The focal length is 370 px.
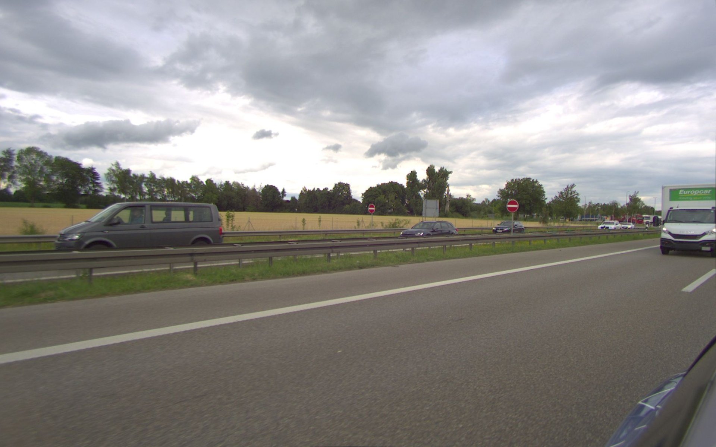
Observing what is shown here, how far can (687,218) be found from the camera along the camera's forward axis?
1715 centimetres

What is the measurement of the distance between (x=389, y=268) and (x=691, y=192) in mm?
17397

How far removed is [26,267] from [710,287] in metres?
14.0

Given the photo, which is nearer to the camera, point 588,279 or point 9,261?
point 9,261

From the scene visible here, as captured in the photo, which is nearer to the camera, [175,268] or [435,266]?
[175,268]

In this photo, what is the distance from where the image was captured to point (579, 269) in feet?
37.1

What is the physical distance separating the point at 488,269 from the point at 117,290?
9.26 m

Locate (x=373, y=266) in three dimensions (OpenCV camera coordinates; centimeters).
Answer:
(62, 137, 1128)

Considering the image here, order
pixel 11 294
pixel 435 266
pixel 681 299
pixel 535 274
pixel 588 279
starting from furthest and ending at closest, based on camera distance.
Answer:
1. pixel 435 266
2. pixel 535 274
3. pixel 588 279
4. pixel 681 299
5. pixel 11 294

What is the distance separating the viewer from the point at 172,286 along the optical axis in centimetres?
763

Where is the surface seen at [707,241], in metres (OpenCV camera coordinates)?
(15.42, 0.95, 16.11)

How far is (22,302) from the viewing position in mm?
6145

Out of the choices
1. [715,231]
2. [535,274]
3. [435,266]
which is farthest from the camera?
[715,231]

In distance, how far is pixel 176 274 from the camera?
9889 millimetres

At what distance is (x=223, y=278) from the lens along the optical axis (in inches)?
332

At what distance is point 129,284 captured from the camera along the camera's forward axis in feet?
24.1

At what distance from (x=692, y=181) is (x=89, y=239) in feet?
83.5

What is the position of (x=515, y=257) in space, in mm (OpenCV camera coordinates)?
(6309, 1433, 14393)

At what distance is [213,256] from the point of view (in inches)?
341

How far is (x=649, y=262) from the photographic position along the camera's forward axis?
13327 millimetres

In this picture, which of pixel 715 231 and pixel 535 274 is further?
pixel 715 231

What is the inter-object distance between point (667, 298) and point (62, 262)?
11420 millimetres

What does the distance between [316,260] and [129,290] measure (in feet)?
18.0
